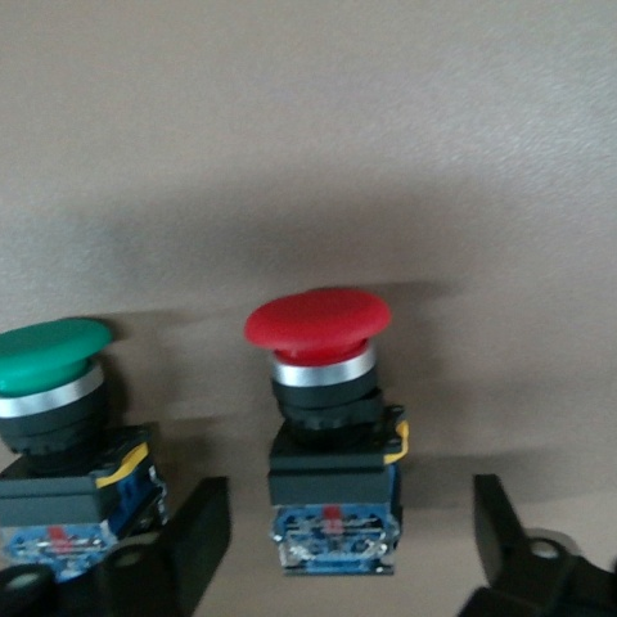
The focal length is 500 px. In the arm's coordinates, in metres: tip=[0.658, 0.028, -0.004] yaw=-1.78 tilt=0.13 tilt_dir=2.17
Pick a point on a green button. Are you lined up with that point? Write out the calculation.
Green button: at (50, 438)
Where the gripper would land: (350, 491)
Error right in the image ≈ -0.081 m
Error up in the image ≈ 0.029 m
Image right, in the arm's axes = (cos(yaw), sin(yaw)) = (cos(-1.78), sin(-1.78)) = (-0.208, -0.978)
Image up, in the arm's axes = (-sin(yaw), cos(yaw)) = (0.978, -0.208)
Move = error right × image right + error up × image up = -0.081 × (-0.208, -0.978) + 0.029 × (0.978, -0.208) = (0.045, 0.073) m
New position = tip + move = (0.658, 0.028) + (0.045, 0.073) = (0.703, 0.101) m
Length of the move = √(0.045² + 0.073²) = 0.086 m
Lined up (within 0.02 m)? 0.086 ≥ 0.02, so no
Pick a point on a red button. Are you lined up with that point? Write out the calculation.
Red button: at (323, 426)
Where the gripper would land: (350, 491)
Error right in the image ≈ -0.004 m
Error up in the image ≈ 0.034 m
Image right, in the arm's axes = (cos(yaw), sin(yaw)) = (cos(-1.78), sin(-1.78)) = (-0.208, -0.978)
Image up, in the arm's axes = (-sin(yaw), cos(yaw)) = (0.978, -0.208)
Move = error right × image right + error up × image up = -0.004 × (-0.208, -0.978) + 0.034 × (0.978, -0.208) = (0.034, -0.003) m
New position = tip + move = (0.658, 0.028) + (0.034, -0.003) = (0.692, 0.025) m
Length of the move = √(0.034² + (-0.003)²) = 0.034 m
Lined up (within 0.02 m)? 0.034 ≥ 0.02, so no
